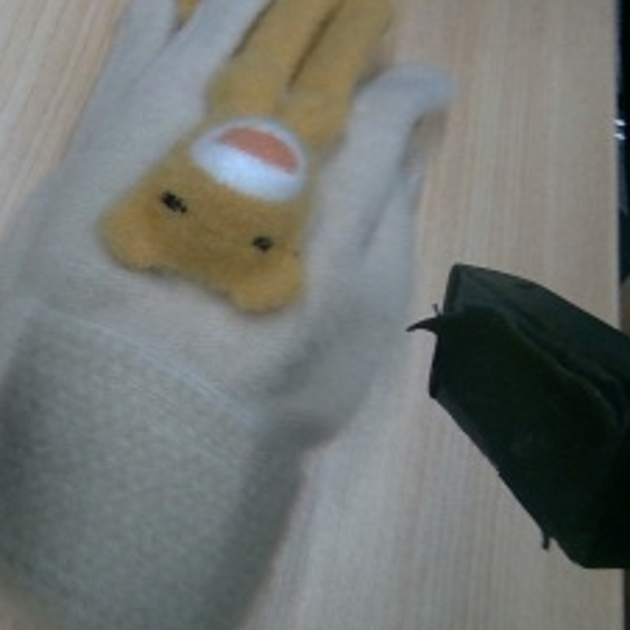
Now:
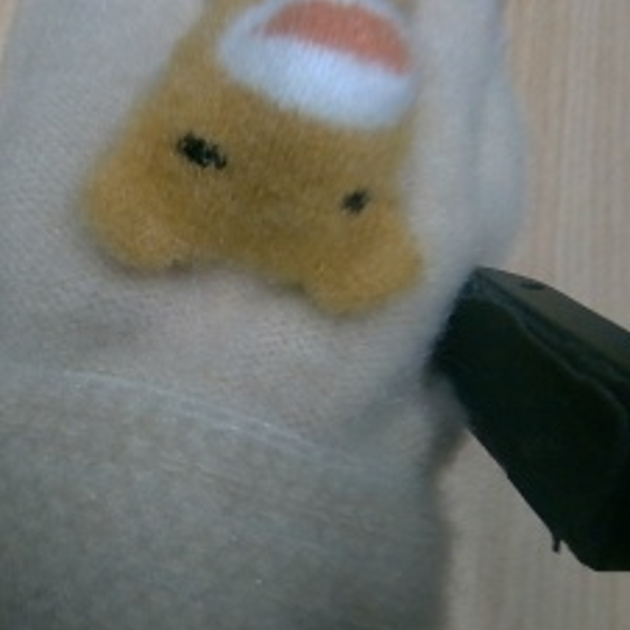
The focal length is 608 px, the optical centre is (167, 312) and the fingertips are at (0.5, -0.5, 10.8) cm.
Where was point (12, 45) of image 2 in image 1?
[78, 132]
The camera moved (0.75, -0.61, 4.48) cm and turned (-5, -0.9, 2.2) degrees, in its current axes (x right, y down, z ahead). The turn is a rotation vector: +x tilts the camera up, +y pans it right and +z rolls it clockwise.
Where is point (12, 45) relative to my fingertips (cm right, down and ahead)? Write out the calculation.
Same point in image 1: (78, 132)
Lens distortion: small
With the camera's turn undone = (78, 132) rotated by (5, 0.9, -2.2) degrees = (77, 77)
Shift in x = 77 − 12 = 65 px
Pixels from centre = 77 − 167 = -90 px
Depth = (focal length × move right − pixels from centre × move ahead) ÷ shift = (608 × 0.75 − (-90) × 4.48) ÷ 65 = (456 − (-403.2)) ÷ 65 = 859.2 ÷ 65 = 13.2 cm
Right of the camera = (x − centre x) × depth ÷ focal length = (12 − 167) × 13.2 ÷ 608 = -3.4 cm
Down from the camera = (y − centre y) × depth ÷ focal length = (45 − 312) × 13.2 ÷ 608 = -5.8 cm
From the fingertips = (right, down, depth) − fingertips = (-3.4, -5.8, 13.2) − (0.5, -0.5, 10.8) = (-3.9, -5.3, 2.4) cm
Would closing now pinch that exact spot? no
